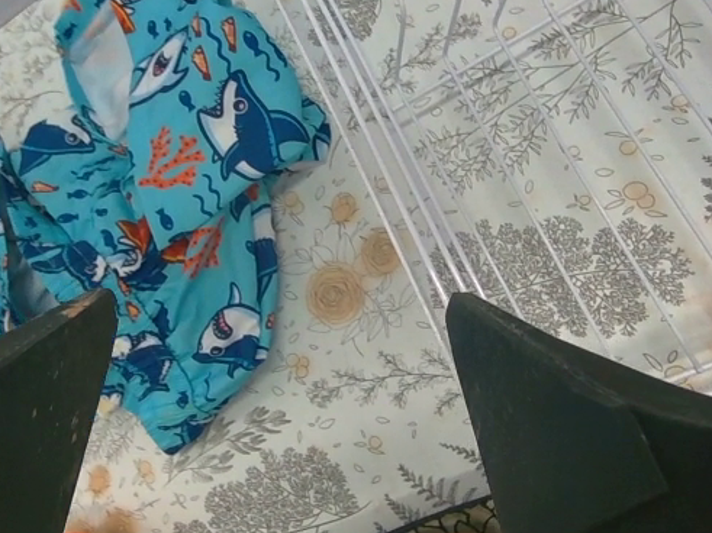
Q: Which way should a virtual pan shift the view, left or right, so that the rack at <550, 128> drifts toward the centre?
A: Right
Q: If this photo were printed on thin paper and viewed from the back against a light, which side would the blue patterned cloth at <131, 194> be on, right or left?
A: Right
Q: Using clock directions with 12 straight ahead, is the blue patterned cloth at <131, 194> nearer 9 o'clock or 3 o'clock for someone in front of the camera facing it?
A: 3 o'clock
Q: If a marble started at the rack at <550, 128> and rolled straight toward the right edge of the photo, would it cross the photo's centre line?
A: No
